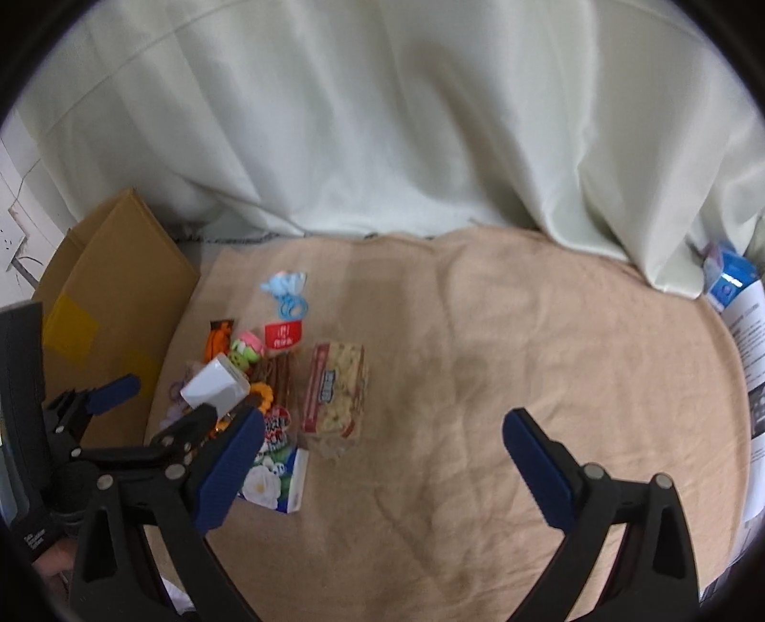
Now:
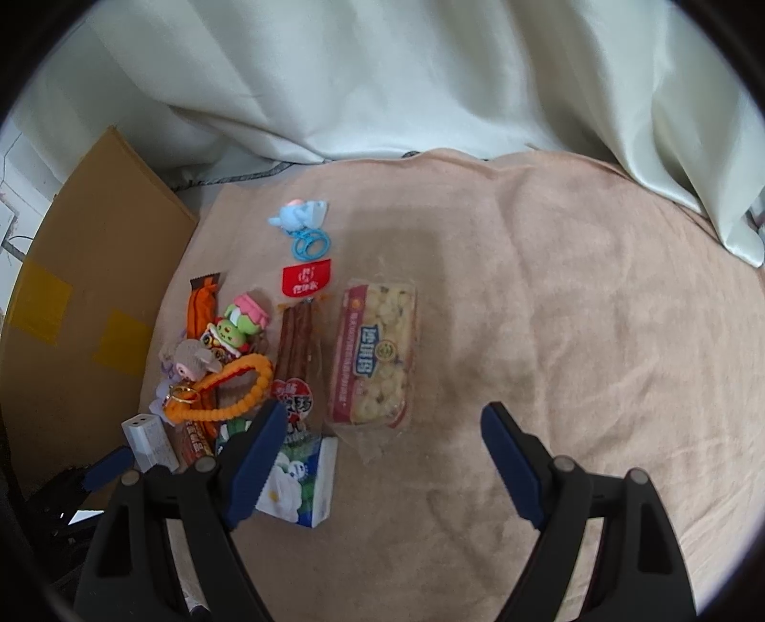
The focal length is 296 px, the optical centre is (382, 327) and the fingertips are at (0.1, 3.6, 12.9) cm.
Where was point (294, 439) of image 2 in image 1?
[277, 447]
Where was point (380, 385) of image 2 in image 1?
[335, 409]
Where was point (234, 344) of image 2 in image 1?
[242, 368]
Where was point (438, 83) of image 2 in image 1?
[396, 169]
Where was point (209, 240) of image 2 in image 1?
[210, 295]
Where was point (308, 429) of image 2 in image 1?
[287, 439]
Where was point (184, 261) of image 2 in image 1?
[190, 310]
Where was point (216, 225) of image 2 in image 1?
[216, 282]
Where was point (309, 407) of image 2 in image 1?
[288, 424]
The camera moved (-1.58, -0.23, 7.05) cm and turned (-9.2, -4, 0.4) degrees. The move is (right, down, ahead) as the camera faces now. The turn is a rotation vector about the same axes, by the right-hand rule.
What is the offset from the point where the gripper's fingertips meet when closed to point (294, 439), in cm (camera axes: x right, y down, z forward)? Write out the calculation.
Same point in image 1: (277, 447)
Lens distortion: too large to triangulate
Estimated depth ≈ 14.0 cm
Right of the camera ≈ -4.5 cm
Down from the camera ≈ 5.8 cm
From the fingertips = (right, down, depth) - fingertips = (-4.5, 5.8, 14.0) - (0.1, 3.6, 12.9) = (-4.6, 2.2, 1.1) cm
Between the fingers? no
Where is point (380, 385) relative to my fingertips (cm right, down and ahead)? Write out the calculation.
Same point in image 1: (335, 409)
Lens distortion: too large to triangulate
Estimated depth ≈ 13.0 cm
Right of the camera = (x - centre x) · depth / focal length = (380 - 382) · 13.0 / 296 = -0.1 cm
Down from the camera = (y - centre y) · depth / focal length = (385 - 327) · 13.0 / 296 = 2.5 cm
From the fingertips = (right, down, depth) - fingertips = (-0.1, 2.5, 13.0) - (0.1, 3.6, 12.9) = (-0.2, -1.1, 0.1) cm
Between the fingers? yes
